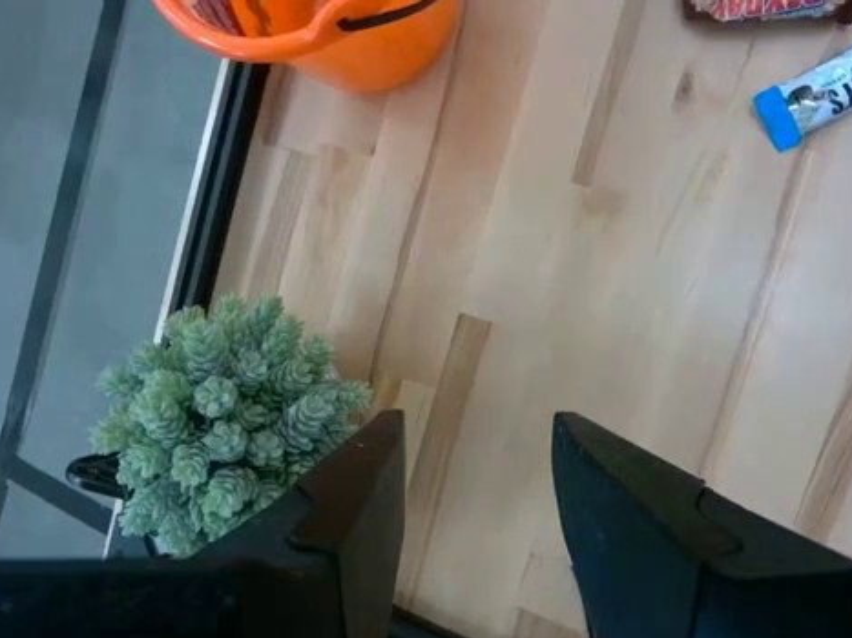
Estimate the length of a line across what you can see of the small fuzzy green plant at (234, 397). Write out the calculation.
Actual size ≈ 12.3 cm
Edges: (127, 487), (308, 337)
Size in pixels = sqrt((308 - 127)^2 + (487 - 337)^2) = 235 px
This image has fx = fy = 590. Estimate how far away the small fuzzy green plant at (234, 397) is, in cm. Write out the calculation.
Depth = focal length * actual size / size in pixels = 590 * 12.3 / 235 = 30.9 cm
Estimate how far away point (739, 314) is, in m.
0.33
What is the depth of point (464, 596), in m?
0.39
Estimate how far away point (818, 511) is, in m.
0.32
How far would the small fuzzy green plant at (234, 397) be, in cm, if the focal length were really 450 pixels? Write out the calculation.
Depth = focal length * actual size / size in pixels = 450 * 12.3 / 235 = 23.6 cm
